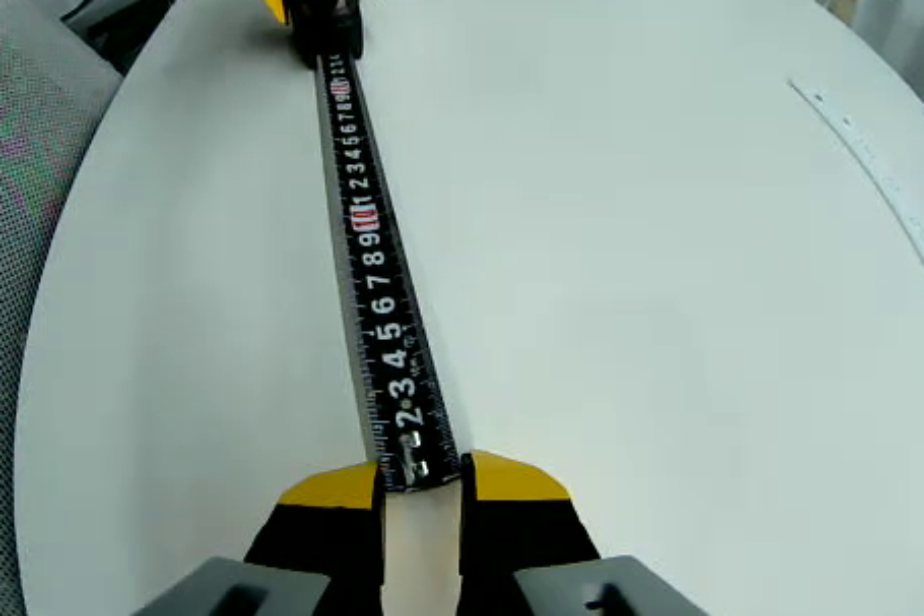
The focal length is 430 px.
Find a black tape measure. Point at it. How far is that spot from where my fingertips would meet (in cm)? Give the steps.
Where the fingertips would meet: at (437, 444), depth ≈ 12.5 cm
Black tape measure: at (413, 440), depth ≈ 11.3 cm
Ahead = object depth - fingertip depth = 11.3 - 12.5 = -1.2 cm
Right of the fingertips ≈ -0.7 cm
Down from the fingertips ≈ -0.8 cm
Total distance = √(ahead² + right² + down²) = √((-1.2)² + (-0.7)² + (-0.8)²) = 1.6 cm
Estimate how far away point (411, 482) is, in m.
0.108
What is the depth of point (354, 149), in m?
0.200
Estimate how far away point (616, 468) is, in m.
0.117
